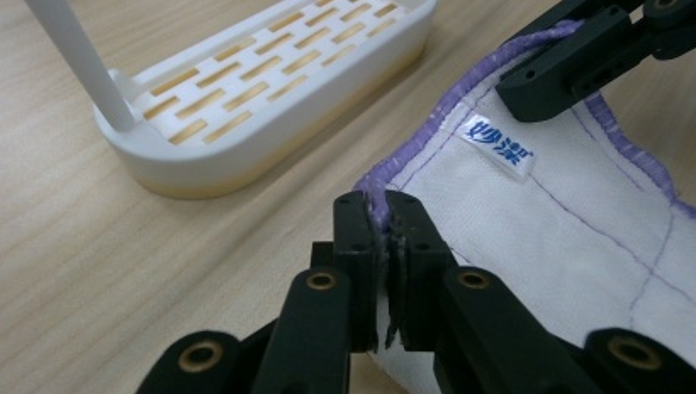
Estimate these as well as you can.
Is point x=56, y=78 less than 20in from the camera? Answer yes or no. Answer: Yes
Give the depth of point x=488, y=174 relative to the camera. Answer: Maybe 12cm.
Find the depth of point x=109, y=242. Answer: The camera is 13cm from point x=109, y=242.
